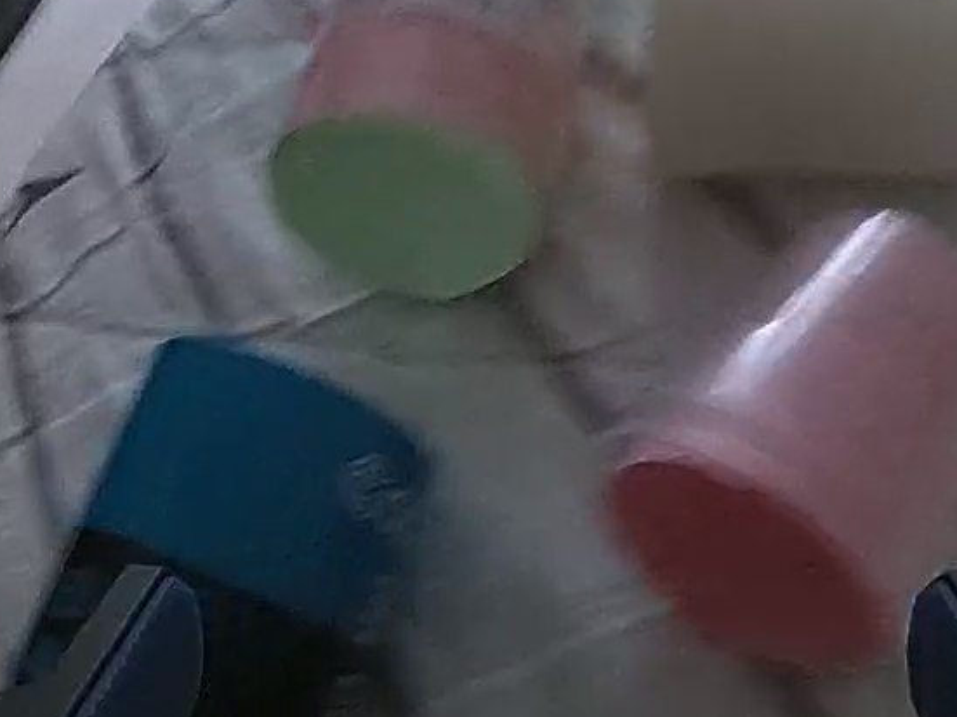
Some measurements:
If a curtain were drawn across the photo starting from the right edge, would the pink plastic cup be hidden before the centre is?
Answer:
yes
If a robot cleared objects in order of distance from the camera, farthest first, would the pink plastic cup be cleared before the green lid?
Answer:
no
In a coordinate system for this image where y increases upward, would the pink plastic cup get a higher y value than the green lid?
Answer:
no
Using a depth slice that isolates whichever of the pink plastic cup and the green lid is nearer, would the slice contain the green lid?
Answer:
no
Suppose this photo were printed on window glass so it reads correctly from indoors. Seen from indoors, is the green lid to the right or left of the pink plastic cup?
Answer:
left
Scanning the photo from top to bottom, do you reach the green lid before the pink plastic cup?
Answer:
yes
